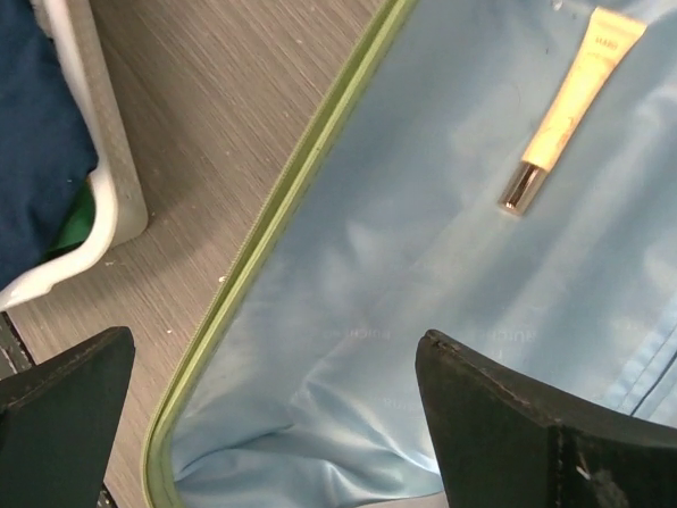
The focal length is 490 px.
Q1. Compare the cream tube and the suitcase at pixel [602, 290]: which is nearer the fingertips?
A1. The suitcase

